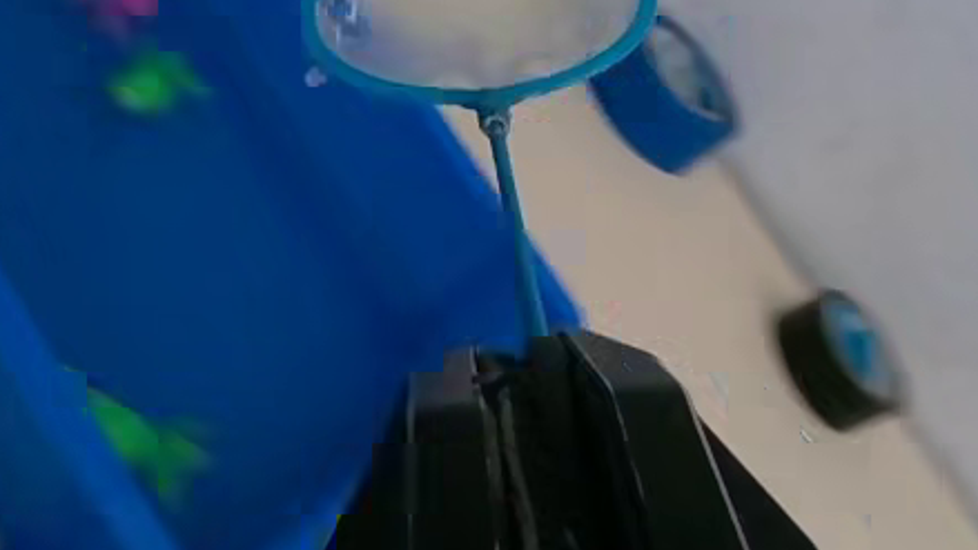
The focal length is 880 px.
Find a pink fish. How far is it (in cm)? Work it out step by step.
Position in the image: (119, 3)
Edge pixels: (74, 1), (157, 15)
Apparent span = √((157 - 74)² + (15 - 1)²) = 84 px
Physical span ≈ 3.0 cm
Distance = focal length × physical span / apparent span = 880 × 3.0 / 84 = 31.4 cm
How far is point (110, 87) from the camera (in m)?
0.305
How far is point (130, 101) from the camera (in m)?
0.308
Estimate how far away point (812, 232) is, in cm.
68.0
